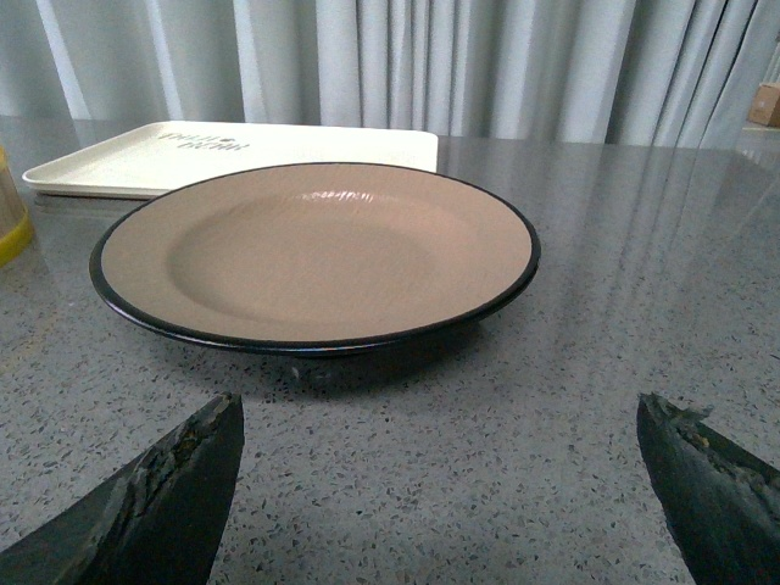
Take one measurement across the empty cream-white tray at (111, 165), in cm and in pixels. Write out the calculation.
Physical size ≈ 44.3 cm
Edge pixels: (24, 172), (434, 134)
Size in pixels = √((434 − 24)² + (172 − 134)²) = 412 px
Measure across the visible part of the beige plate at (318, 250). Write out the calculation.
Physical size ≈ 20.5 cm
Edge pixels: (90, 260), (539, 260)
Size in pixels = 539 − 90 = 449 px
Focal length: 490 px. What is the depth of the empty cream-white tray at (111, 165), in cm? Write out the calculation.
Depth = focal length × physical size / size in pixels = 490 × 44.3 / 412 = 52.7 cm
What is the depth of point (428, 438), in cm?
19.4
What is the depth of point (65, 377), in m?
0.224
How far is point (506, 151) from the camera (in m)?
0.614
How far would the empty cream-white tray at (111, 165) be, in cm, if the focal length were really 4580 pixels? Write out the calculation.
Depth = focal length × physical size / size in pixels = 4580 × 44.3 / 412 = 492.5 cm
